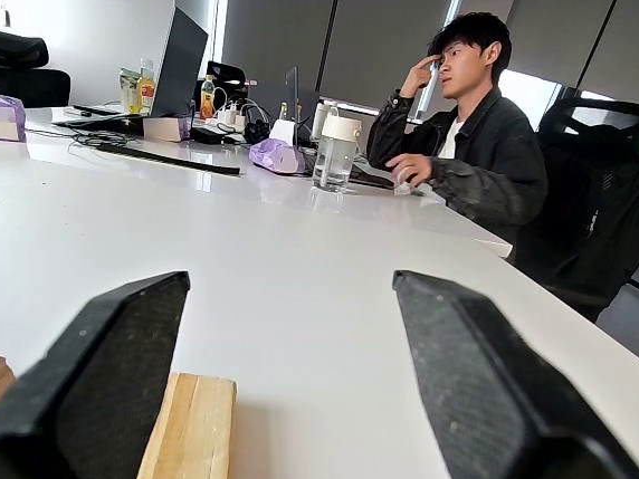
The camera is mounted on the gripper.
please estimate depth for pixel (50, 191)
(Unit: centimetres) 39.3
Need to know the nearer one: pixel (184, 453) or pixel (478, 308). pixel (478, 308)
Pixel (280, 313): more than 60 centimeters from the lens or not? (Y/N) N
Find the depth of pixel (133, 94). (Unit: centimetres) 113.3
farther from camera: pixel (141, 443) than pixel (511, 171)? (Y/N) N
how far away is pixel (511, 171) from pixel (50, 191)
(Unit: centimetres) 91.5
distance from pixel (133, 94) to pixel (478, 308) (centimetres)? 134.0
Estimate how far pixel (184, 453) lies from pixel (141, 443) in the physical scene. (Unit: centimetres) 6.9
